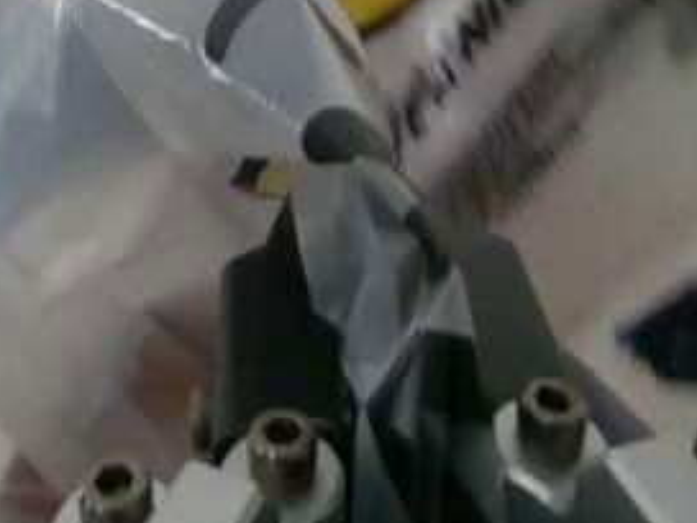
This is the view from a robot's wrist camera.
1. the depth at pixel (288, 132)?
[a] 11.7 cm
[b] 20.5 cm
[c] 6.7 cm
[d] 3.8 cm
a
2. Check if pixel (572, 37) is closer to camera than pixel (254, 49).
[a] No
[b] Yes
a
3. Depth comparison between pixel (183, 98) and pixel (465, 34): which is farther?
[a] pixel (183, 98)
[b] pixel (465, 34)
b
